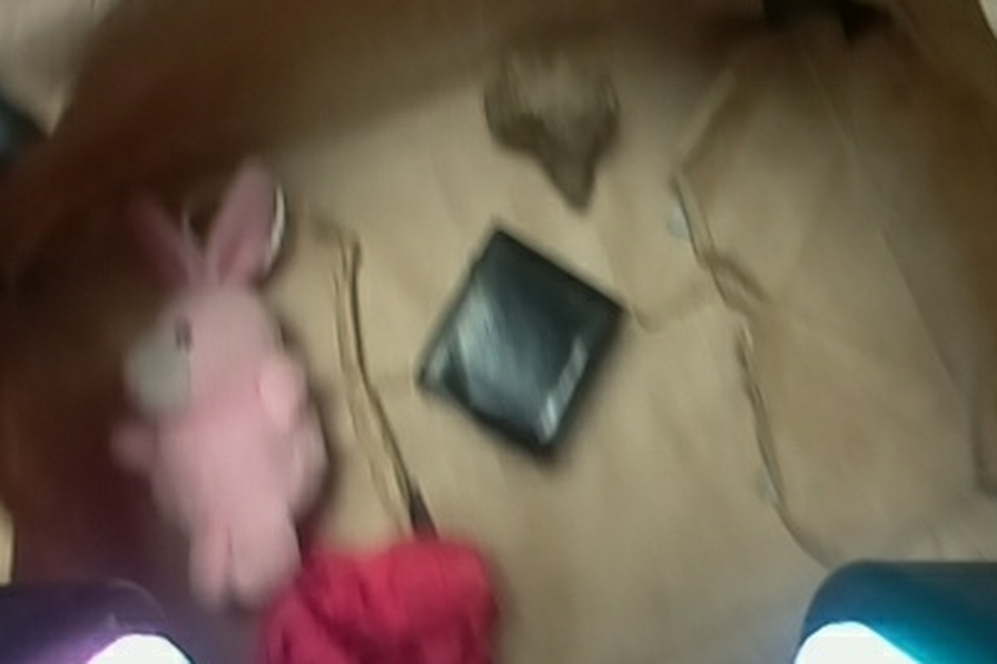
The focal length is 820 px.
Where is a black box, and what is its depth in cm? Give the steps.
Location: (519, 341)
Opposite edges: (478, 424), (563, 268)
Apparent span = sqrt((563 - 478)^2 + (424 - 268)^2) = 178 px
Real span ≈ 4.6 cm
Distance = focal length * real span / apparent span = 820 * 4.6 / 178 = 21.2 cm
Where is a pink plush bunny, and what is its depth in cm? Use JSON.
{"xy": [223, 418], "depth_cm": 19.4}
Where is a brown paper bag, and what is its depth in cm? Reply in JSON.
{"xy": [953, 220], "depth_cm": 22.2}
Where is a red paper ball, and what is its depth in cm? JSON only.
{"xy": [388, 643], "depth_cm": 18.8}
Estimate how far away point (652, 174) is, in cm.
23.8
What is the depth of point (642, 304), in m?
0.23
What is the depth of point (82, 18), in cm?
15.5
